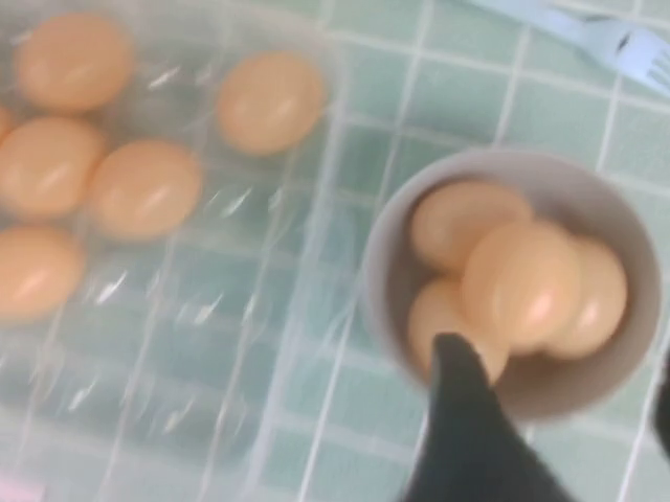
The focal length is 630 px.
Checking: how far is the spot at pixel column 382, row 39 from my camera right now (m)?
~0.314 m
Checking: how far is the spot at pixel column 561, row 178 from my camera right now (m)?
~0.265 m
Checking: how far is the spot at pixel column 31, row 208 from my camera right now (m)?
~0.293 m
